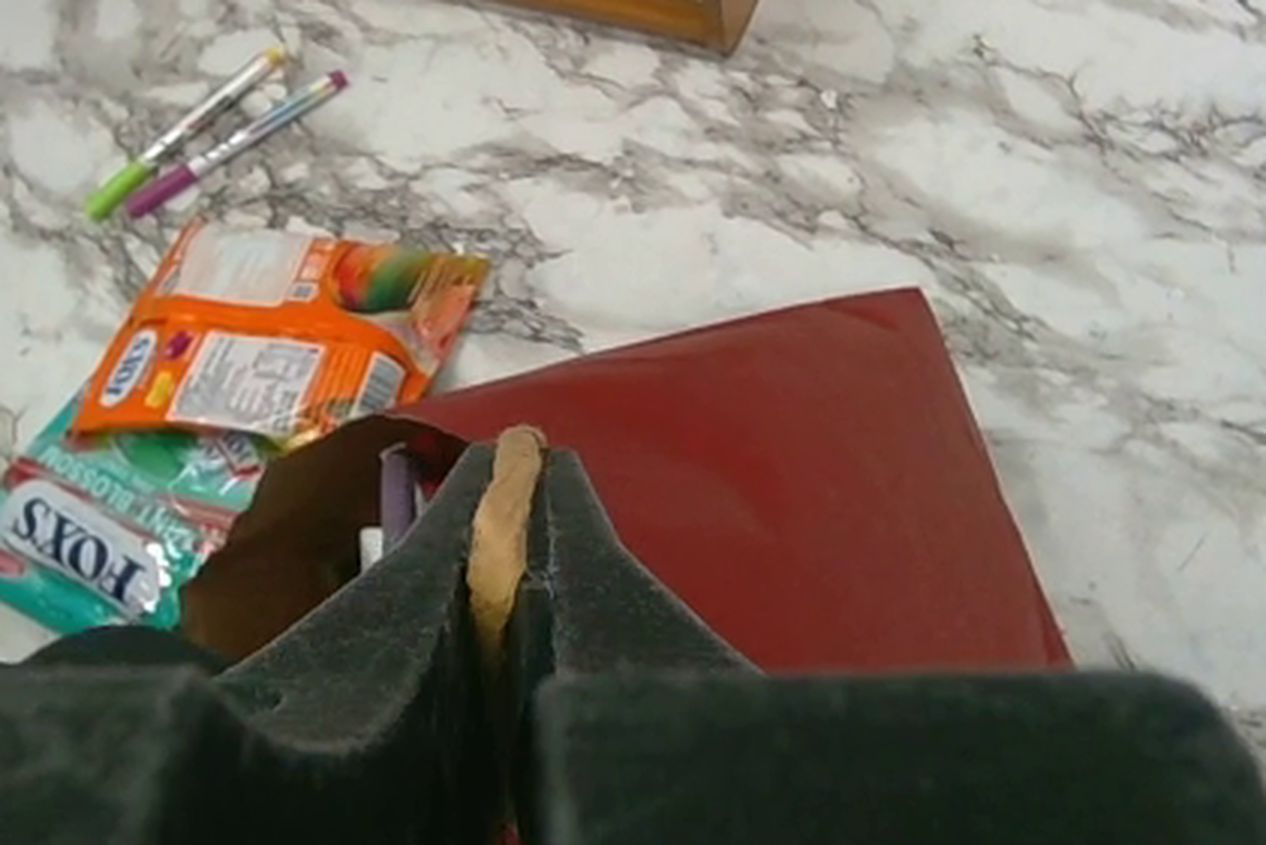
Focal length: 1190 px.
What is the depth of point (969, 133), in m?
0.583
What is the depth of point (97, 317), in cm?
62.9
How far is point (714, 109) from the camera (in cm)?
61.8
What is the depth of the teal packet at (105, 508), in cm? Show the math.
Physical span ~ 9.8 cm
Endpoints: (44, 624), (146, 433)
Apparent span = sqrt((146 - 44)**2 + (624 - 433)**2) = 217 px
Distance = focal length * physical span / apparent span = 1190 * 9.8 / 217 = 53.7 cm
